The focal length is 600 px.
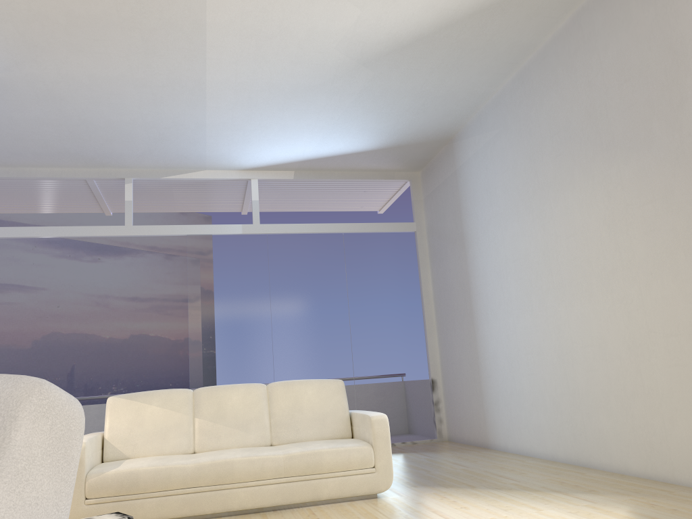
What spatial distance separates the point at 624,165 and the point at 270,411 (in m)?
3.22

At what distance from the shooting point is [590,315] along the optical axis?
4707mm

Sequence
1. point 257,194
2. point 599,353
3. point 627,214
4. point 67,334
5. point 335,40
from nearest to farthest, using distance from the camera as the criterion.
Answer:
1. point 627,214
2. point 599,353
3. point 335,40
4. point 257,194
5. point 67,334

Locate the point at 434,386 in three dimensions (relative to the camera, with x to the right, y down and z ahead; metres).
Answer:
(1.14, 1.62, 7.68)

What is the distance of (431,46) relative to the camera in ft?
17.0

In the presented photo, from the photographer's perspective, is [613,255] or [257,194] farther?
[257,194]

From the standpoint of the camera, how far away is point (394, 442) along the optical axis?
24.4 ft

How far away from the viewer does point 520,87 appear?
5.65 meters

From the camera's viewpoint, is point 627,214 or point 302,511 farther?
point 627,214

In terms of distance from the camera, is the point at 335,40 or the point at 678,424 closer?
the point at 678,424

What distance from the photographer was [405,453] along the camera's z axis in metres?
6.57

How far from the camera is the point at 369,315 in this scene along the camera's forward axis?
773cm

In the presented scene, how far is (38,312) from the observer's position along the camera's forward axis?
11.1 meters

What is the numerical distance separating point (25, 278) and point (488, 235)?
881 centimetres

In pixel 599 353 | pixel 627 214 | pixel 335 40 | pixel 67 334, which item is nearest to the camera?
pixel 627 214

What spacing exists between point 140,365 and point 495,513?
10.6 metres

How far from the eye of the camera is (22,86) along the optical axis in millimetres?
5307

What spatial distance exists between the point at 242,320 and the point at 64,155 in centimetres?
279

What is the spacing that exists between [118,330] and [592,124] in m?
10.5

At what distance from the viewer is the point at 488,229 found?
633 centimetres

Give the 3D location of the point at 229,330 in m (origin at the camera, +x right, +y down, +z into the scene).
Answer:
(-1.42, 0.87, 7.29)

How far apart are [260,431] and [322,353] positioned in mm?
2895

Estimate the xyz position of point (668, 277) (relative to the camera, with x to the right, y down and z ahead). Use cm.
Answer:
(210, 12, 391)
